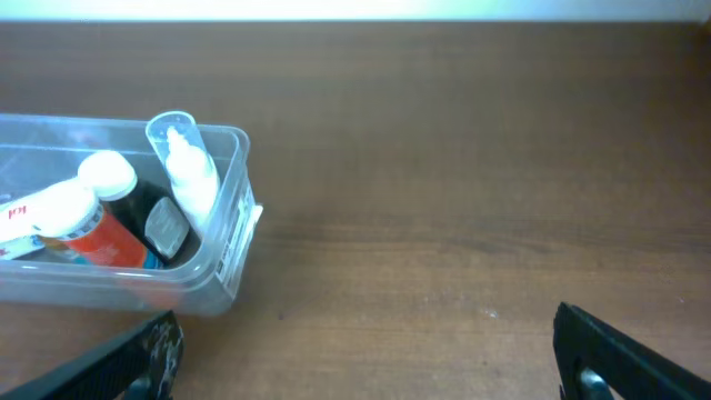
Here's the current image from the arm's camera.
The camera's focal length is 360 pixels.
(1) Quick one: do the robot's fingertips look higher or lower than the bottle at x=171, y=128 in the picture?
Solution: lower
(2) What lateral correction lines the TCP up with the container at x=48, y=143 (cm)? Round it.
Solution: 27 cm to the left
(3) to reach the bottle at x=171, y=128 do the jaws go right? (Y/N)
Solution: N
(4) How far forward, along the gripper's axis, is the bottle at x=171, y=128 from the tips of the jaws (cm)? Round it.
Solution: 15 cm
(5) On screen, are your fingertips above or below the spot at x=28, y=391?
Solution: above
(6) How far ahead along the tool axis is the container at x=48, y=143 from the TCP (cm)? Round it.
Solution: 23 cm
